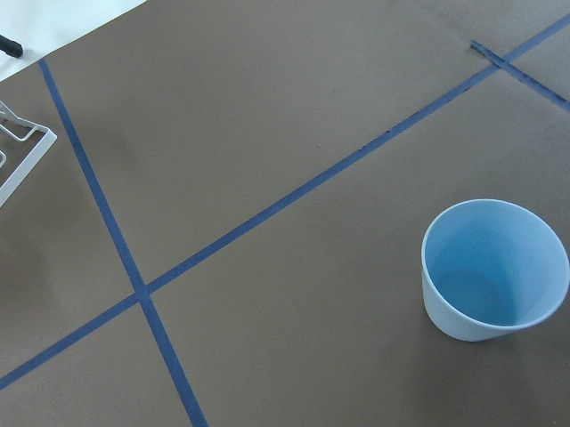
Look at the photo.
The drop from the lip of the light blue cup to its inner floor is 7.5 cm.
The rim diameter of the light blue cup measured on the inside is 7.2 cm.
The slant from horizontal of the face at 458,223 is 80 deg.
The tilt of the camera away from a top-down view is 31 deg.
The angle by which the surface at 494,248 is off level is 79 deg.
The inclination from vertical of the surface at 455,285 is 84 deg.
